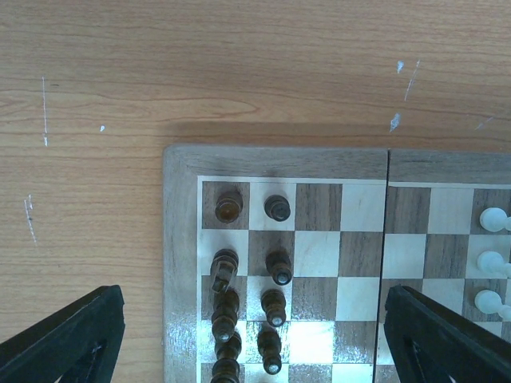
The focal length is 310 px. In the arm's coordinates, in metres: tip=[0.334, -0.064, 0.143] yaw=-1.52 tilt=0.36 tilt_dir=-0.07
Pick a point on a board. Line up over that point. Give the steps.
Board: pixel (357, 211)
Where the gripper would land: (247, 234)
Offset right in the image ≈ 0.071 m
Offset up in the image ≈ 0.014 m
Image right, in the arm's axes = (cos(yaw), sin(yaw)) = (cos(-1.52), sin(-1.52)) = (0.051, -0.999)
Image up, in the arm's axes = (-sin(yaw), cos(yaw)) = (0.999, 0.051)
Move = offset right × image right + offset up × image up = 0.071 × (0.051, -0.999) + 0.014 × (0.999, 0.051) = (0.018, -0.070) m
Goal = tip + move = (0.334, -0.064) + (0.018, -0.070) = (0.352, -0.134) m
Length of the move = √(0.018² + (-0.070)²) = 0.072 m
Lined up already (within 0.02 m)? 0.072 ≥ 0.02, so no
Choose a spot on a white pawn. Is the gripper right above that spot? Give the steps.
White pawn: pixel (489, 302)
Where the gripper would land: (247, 234)
Offset right in the image ≈ 0.161 m
Offset up in the image ≈ -0.047 m
Image right, in the arm's axes = (cos(yaw), sin(yaw)) = (cos(-1.52), sin(-1.52)) = (0.051, -0.999)
Image up, in the arm's axes = (-sin(yaw), cos(yaw)) = (0.999, 0.051)
Move = offset right × image right + offset up × image up = 0.161 × (0.051, -0.999) + (-0.047) × (0.999, 0.051) = (-0.039, -0.163) m
Goal = tip + move = (0.334, -0.064) + (-0.039, -0.163) = (0.295, -0.227) m
Length of the move = √((-0.039)² + (-0.163)²) = 0.168 m
Lined up (within 0.02 m)? 0.168 ≥ 0.02, so no
